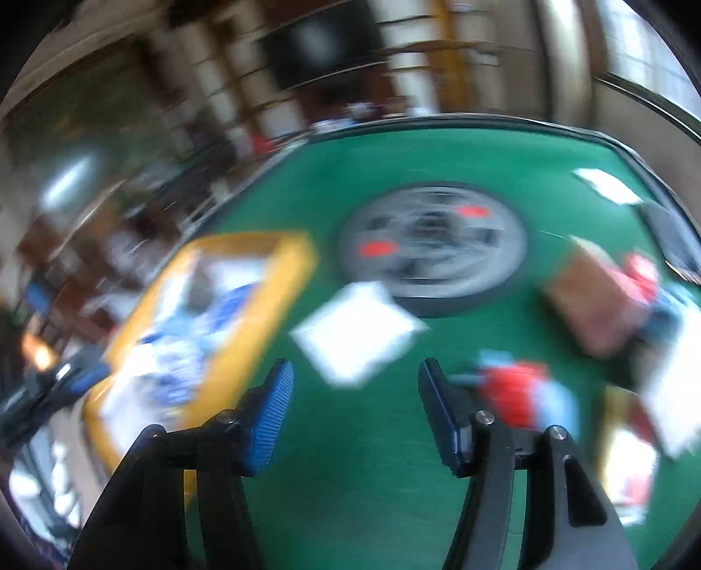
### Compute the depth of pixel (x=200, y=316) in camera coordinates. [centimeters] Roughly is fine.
25 centimeters

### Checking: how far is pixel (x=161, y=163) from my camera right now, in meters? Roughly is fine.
1.35 meters

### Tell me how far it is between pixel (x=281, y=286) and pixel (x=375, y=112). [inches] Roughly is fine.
90 inches

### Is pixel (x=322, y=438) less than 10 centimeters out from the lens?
no

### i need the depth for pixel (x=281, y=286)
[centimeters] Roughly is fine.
24 centimeters

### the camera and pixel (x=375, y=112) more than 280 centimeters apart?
no

